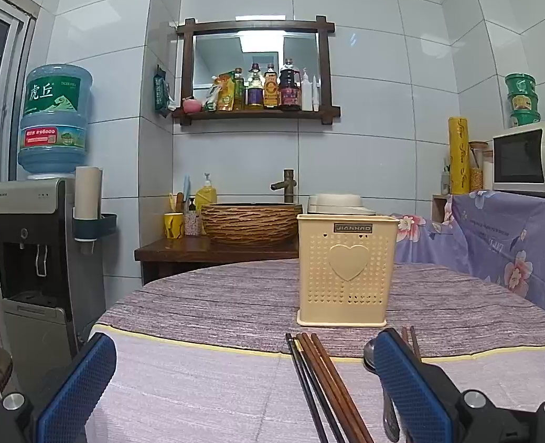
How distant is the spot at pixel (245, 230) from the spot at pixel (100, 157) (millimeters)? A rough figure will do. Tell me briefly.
It's about 611 millimetres.
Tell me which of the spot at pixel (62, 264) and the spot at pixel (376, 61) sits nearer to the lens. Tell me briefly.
The spot at pixel (62, 264) is in front.
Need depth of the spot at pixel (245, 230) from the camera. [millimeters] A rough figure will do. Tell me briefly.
The depth is 1070 millimetres.
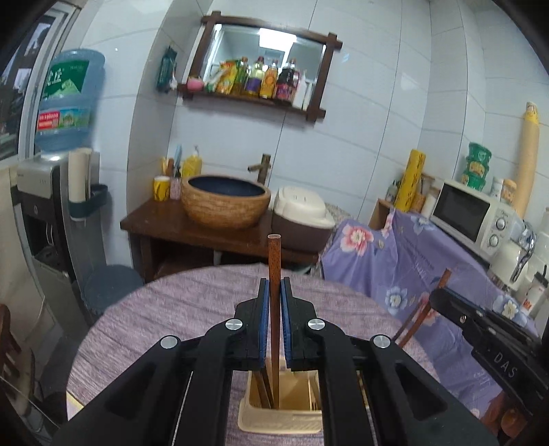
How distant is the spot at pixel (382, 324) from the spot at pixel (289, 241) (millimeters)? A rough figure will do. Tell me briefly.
It's about 420 millimetres.
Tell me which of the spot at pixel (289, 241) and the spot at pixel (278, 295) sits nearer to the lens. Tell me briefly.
The spot at pixel (278, 295) is in front.
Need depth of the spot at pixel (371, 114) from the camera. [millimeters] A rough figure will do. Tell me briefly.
The depth is 993 millimetres.
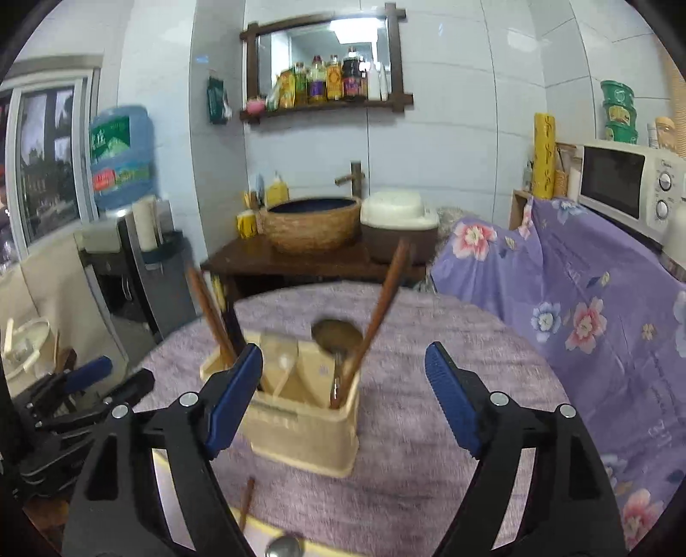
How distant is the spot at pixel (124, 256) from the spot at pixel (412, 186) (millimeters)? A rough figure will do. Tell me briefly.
It's about 1175 millimetres.
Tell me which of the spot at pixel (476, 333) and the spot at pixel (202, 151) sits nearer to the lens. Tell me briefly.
The spot at pixel (476, 333) is in front.
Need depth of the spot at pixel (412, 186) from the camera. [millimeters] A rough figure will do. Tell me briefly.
The depth is 1096 millimetres.
